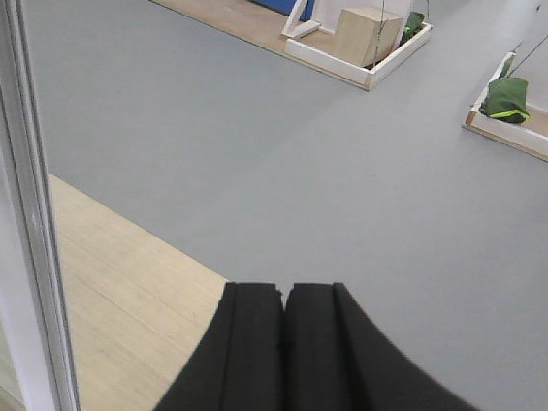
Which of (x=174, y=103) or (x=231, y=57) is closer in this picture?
(x=174, y=103)

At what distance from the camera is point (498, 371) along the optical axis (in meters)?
1.318

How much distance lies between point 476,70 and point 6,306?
10.134 ft

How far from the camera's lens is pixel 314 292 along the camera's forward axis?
108mm

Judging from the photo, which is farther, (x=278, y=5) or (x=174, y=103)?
(x=278, y=5)

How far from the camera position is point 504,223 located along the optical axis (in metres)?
1.832

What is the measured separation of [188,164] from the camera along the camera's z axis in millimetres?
1749

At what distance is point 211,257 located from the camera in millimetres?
1422

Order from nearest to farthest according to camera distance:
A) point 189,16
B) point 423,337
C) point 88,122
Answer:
point 423,337 < point 88,122 < point 189,16

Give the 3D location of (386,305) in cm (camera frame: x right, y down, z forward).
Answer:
(33.0, 29.5, 141.9)

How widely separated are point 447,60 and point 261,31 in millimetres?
1222

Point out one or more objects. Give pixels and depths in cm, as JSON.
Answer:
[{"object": "plywood box", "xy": [366, 33], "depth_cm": 240.6}]

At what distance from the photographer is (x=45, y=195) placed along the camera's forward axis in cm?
46.4

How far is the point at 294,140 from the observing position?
2001 millimetres

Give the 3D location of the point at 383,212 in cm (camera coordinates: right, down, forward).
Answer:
(39.8, 2.6, 174.5)

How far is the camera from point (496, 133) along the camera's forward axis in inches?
91.60

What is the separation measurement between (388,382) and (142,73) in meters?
2.329

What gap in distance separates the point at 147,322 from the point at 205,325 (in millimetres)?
140
